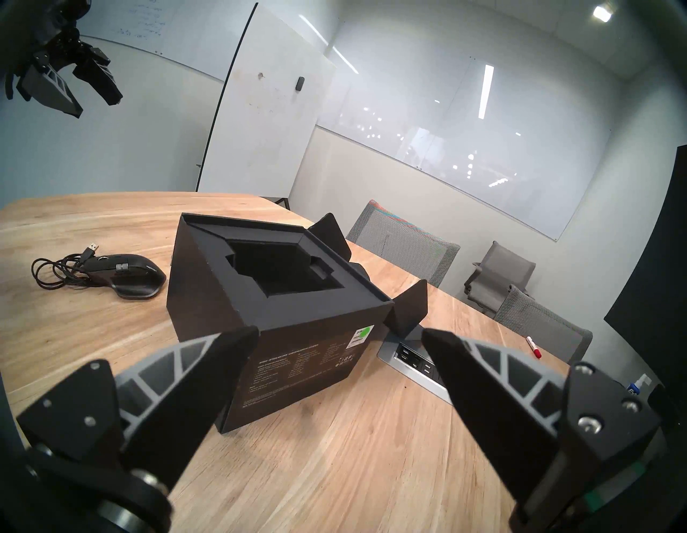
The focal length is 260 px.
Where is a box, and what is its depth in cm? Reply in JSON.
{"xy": [268, 276], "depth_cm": 41.9}
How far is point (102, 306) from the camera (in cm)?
31.4
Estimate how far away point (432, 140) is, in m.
2.454
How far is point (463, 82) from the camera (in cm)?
223.7
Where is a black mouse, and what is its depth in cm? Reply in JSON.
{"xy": [134, 276], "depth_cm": 35.5}
